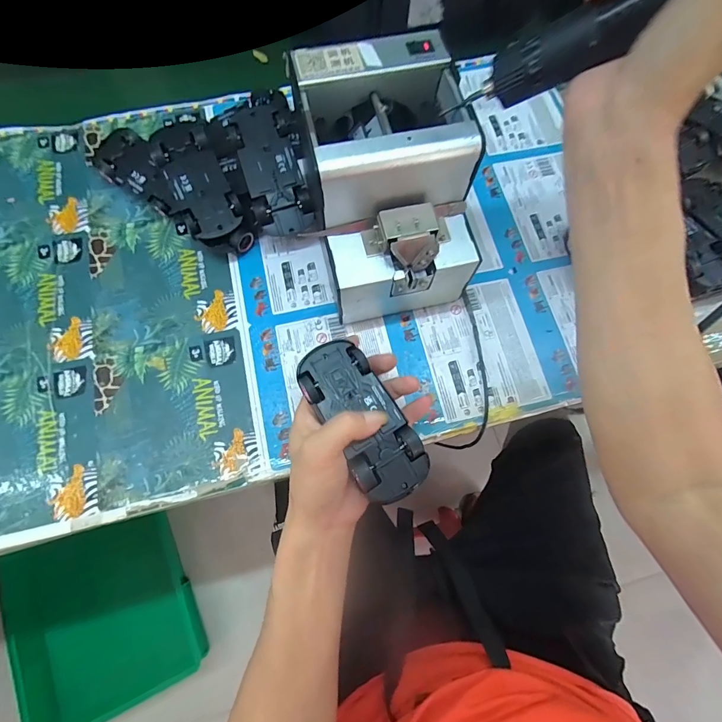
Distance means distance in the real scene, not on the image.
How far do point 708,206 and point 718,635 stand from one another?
0.413 meters

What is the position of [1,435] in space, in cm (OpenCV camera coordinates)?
(-32.1, 6.7, 34.1)

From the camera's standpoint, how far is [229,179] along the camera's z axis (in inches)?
15.20

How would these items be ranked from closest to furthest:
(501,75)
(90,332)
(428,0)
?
1. (501,75)
2. (90,332)
3. (428,0)

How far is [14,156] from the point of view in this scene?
42.8cm

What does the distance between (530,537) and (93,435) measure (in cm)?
51.5

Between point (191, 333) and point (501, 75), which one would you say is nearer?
point (501, 75)

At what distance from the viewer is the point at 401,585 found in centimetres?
45.2

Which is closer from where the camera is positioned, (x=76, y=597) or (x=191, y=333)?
(x=191, y=333)

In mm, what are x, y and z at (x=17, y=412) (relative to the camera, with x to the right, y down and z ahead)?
(-314, 47, 348)

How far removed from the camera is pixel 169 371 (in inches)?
14.39

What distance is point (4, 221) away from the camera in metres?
0.405

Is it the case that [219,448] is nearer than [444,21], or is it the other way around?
[219,448]

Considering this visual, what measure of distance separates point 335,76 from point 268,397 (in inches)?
10.65

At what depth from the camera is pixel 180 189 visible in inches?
14.83

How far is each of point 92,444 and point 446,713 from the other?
38.7 centimetres

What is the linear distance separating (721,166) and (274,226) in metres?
0.535

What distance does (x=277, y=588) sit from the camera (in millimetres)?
298

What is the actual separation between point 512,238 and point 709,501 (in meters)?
0.292

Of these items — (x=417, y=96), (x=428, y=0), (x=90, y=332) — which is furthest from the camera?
(x=428, y=0)

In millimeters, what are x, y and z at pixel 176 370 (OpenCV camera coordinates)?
(-177, 9, 366)

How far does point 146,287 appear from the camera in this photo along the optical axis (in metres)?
0.391

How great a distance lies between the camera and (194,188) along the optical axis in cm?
37.8
